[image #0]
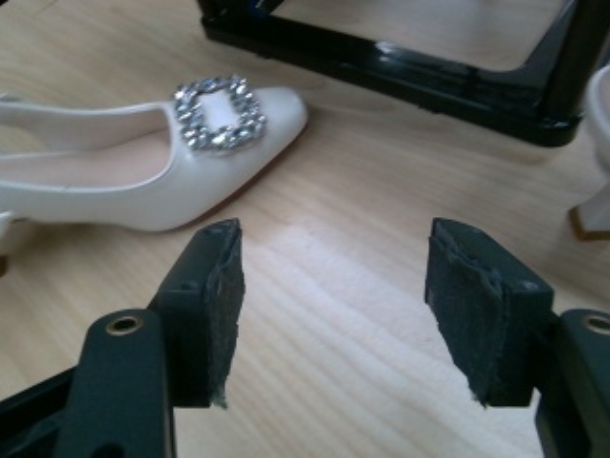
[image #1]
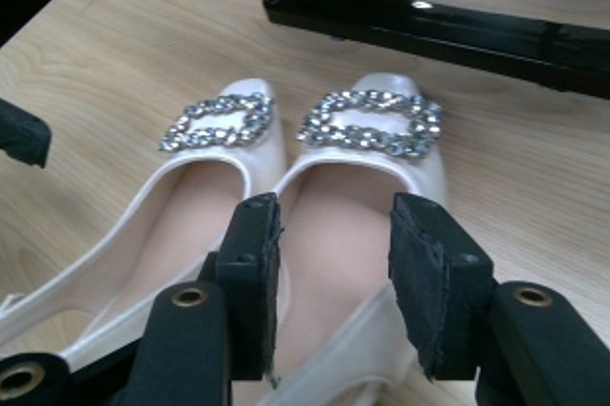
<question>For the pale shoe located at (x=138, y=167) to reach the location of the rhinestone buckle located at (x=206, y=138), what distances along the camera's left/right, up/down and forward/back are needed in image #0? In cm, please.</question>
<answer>right: 4.5 cm, then up: 1.0 cm, then back: 2.7 cm</answer>
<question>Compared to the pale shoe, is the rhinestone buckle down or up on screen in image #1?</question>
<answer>up</answer>
